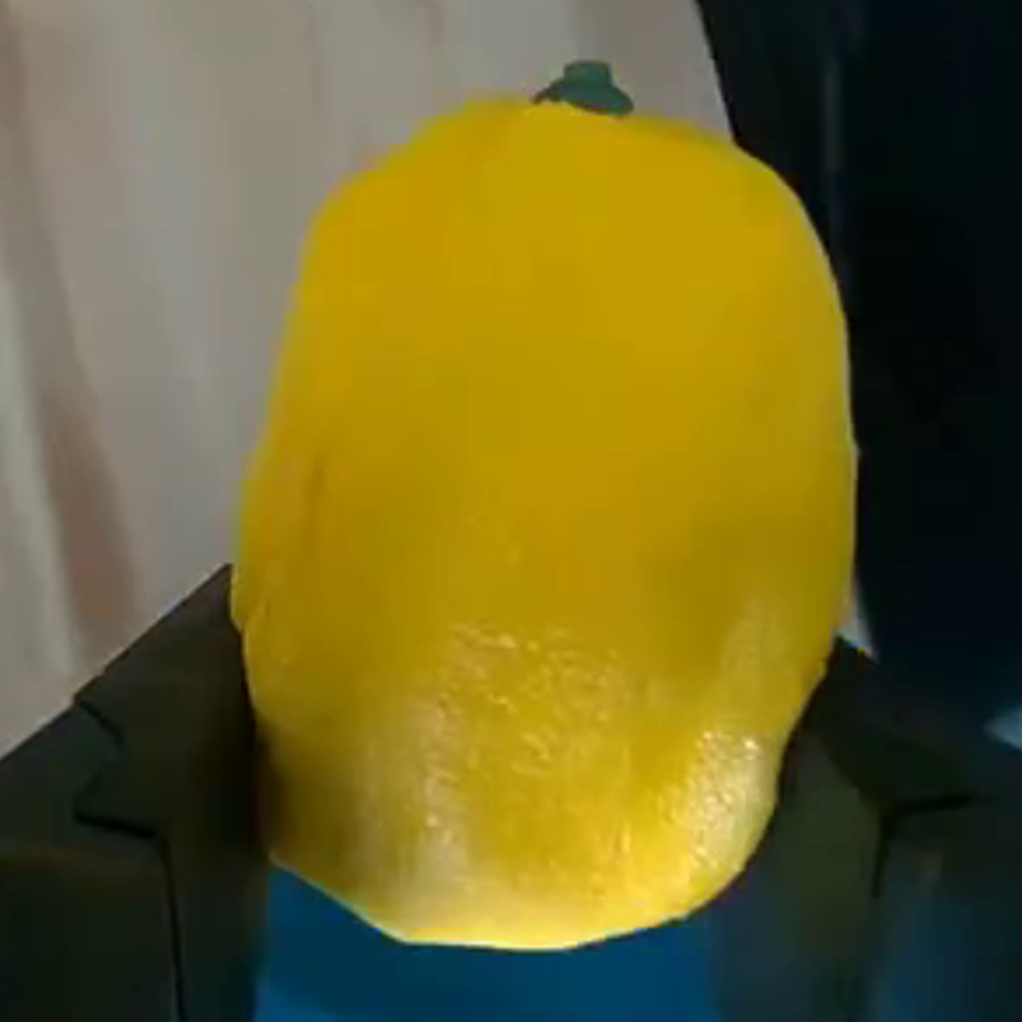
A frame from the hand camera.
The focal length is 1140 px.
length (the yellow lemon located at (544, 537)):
5.9 cm
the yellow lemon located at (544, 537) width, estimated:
4.2 cm
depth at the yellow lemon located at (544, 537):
7.3 cm
